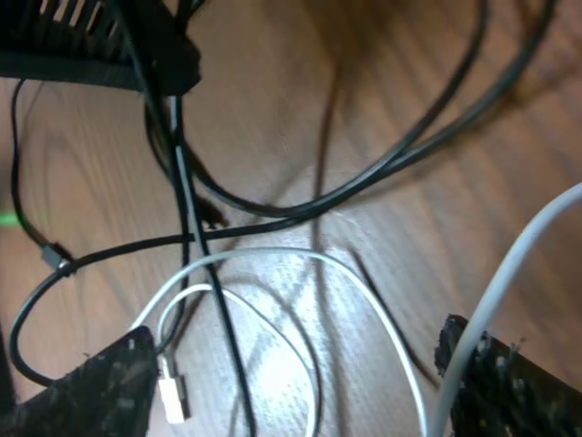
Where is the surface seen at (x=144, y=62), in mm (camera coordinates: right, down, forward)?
(-50, -53, 133)

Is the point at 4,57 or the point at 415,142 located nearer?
the point at 4,57

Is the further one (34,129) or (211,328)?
(34,129)

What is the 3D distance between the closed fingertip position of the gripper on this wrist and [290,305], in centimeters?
10.7

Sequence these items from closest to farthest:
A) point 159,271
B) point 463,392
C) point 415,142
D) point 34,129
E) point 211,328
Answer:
point 463,392 → point 415,142 → point 211,328 → point 159,271 → point 34,129

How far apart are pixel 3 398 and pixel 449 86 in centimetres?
43.3

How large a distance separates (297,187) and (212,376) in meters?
0.121

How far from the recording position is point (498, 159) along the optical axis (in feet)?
0.503

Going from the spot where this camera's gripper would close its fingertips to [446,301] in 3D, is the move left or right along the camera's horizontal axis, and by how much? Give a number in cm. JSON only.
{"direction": "right", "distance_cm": 6.5}

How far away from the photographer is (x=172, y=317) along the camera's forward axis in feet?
0.812

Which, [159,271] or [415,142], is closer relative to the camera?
[415,142]

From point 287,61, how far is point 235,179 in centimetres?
6.9

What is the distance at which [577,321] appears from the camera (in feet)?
0.455

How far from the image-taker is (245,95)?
0.221 metres

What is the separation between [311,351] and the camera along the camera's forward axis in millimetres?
195

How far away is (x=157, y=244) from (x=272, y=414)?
0.400ft

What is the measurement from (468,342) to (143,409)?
0.071 meters

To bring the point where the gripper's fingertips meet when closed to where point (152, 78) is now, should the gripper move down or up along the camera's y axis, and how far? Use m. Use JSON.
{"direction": "up", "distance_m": 0.084}

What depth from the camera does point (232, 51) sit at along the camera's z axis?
0.228m

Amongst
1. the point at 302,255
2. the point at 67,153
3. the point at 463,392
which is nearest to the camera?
the point at 463,392

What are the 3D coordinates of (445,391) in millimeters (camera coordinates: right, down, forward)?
(34, 38, 88)

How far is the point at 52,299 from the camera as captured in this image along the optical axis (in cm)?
32.4

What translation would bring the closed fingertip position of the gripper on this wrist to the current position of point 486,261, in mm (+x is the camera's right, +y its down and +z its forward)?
(78, -18, 60)

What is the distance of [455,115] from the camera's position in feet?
0.533

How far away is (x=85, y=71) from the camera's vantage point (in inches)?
5.24

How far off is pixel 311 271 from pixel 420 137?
81 mm

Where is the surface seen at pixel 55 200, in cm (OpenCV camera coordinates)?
(-19.9, -1.5, 32.8)
